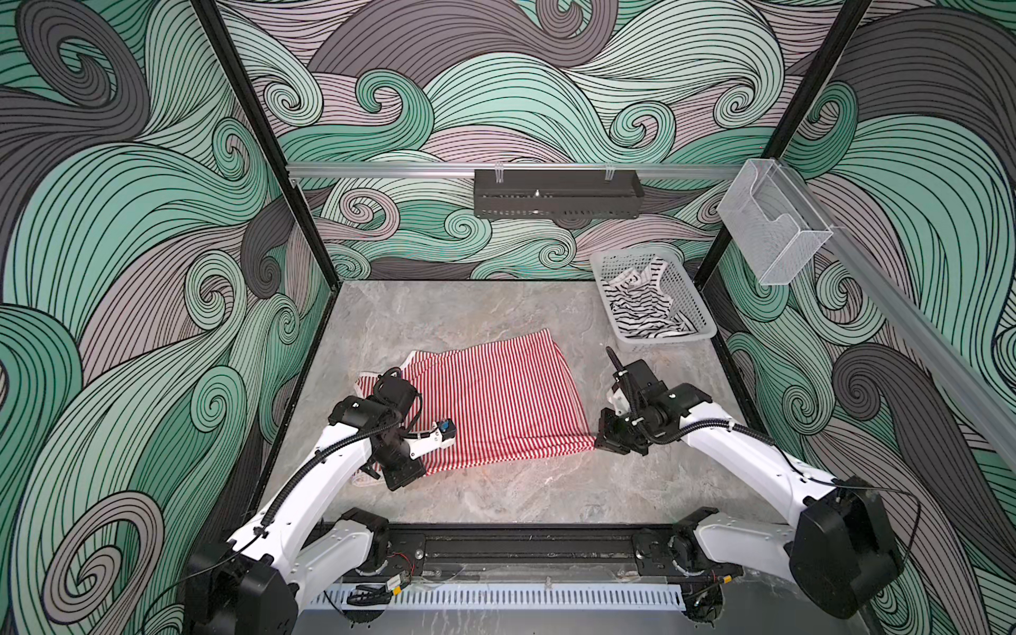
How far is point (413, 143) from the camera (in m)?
0.93
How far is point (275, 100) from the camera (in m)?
0.86
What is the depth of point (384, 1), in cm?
73.1
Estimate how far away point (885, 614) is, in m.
0.68
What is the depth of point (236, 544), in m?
0.40
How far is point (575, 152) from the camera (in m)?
0.95
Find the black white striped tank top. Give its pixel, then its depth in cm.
(641, 307), 113.3 cm
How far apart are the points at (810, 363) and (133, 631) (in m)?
1.33
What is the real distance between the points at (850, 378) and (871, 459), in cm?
14.9
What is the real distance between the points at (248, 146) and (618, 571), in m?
1.18
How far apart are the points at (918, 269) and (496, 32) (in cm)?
84.8
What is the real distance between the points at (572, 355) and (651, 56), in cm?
70.6
